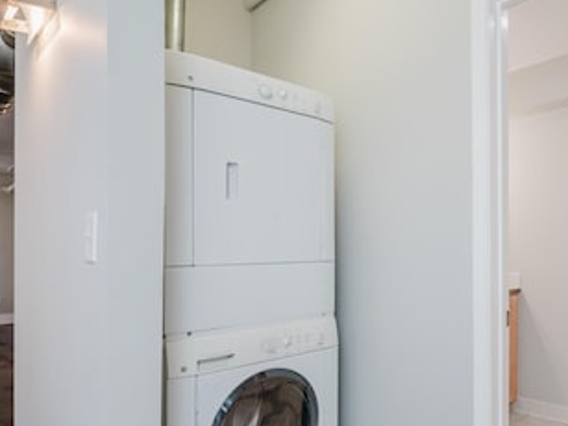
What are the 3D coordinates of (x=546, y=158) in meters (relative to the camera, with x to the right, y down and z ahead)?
(1.96, -0.42, 3.05)

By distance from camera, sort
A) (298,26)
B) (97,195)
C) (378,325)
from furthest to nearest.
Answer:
(298,26), (378,325), (97,195)

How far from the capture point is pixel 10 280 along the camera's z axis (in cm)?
950

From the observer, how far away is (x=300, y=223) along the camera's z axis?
1812mm

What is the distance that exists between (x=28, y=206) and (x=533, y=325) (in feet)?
10.0

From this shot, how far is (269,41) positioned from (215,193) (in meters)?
1.39

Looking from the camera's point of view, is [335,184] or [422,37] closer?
[422,37]

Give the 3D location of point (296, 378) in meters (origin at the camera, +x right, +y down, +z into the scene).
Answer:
(0.06, 0.63, 1.72)

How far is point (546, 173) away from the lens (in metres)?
3.03

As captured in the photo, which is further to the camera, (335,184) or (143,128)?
(335,184)

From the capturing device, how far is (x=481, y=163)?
1.46 m

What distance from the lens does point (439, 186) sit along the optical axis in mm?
1639

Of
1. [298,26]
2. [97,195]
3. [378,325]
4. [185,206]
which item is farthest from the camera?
[298,26]

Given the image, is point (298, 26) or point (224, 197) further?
point (298, 26)

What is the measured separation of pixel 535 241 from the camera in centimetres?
306

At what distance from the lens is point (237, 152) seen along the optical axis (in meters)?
1.68

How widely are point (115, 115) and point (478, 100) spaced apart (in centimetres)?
109

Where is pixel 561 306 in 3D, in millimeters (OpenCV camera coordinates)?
(1994, 670, 2850)

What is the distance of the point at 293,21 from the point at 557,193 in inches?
83.6

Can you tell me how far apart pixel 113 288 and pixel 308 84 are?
149 cm

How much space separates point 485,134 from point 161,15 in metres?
1.03

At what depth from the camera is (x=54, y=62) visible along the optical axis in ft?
5.70

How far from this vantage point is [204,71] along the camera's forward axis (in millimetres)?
1647
